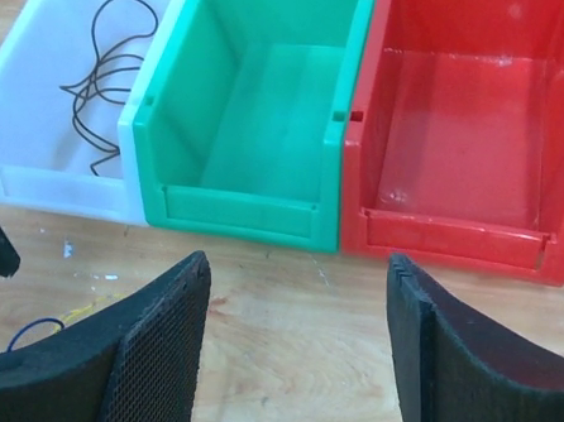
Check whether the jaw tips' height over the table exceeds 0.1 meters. Yes
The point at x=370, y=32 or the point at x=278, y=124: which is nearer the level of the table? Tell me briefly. It's the point at x=278, y=124.
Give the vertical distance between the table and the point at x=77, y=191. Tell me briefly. It's 0.041 meters up.
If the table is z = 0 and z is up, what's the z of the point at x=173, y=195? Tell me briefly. Its height is 0.046 meters.
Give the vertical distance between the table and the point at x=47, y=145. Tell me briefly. Its height is 0.016 meters.
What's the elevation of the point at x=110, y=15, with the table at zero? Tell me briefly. It's 0.030 meters up.
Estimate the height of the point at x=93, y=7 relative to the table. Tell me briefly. It's 0.040 meters up.
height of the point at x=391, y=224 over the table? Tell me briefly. Its height is 0.044 meters.
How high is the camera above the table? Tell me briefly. It's 0.313 meters up.
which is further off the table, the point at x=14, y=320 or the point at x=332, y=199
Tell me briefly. It's the point at x=332, y=199.
